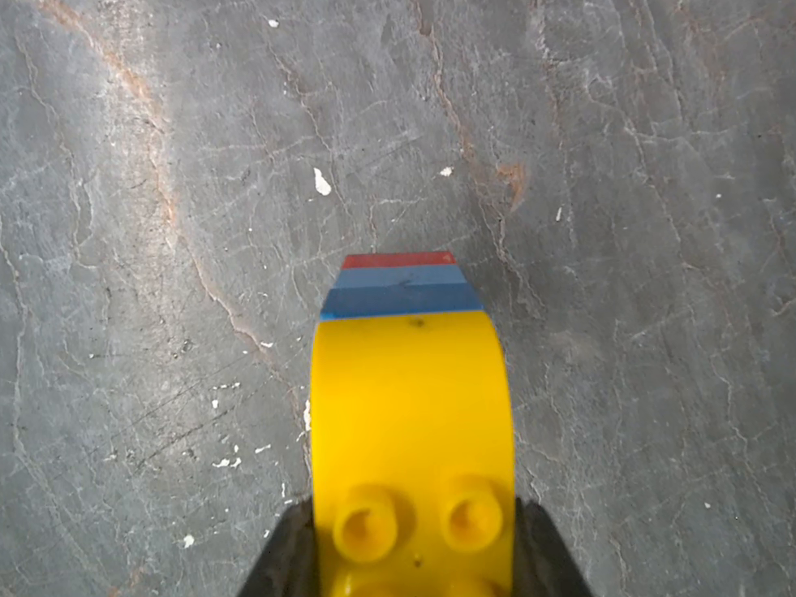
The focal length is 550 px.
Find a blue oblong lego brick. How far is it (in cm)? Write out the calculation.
Position in the image: (400, 300)
Edge pixels: (323, 304), (475, 294)
Size in the image = √((475 - 323)² + (304 - 294)²) = 152 px
True size ≈ 3.1 cm
Distance = focal length · true size / size in the image = 550 · 3.1 / 152 = 11.2 cm
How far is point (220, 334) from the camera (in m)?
0.241
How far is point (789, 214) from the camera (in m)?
0.245
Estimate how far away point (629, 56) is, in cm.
23.4
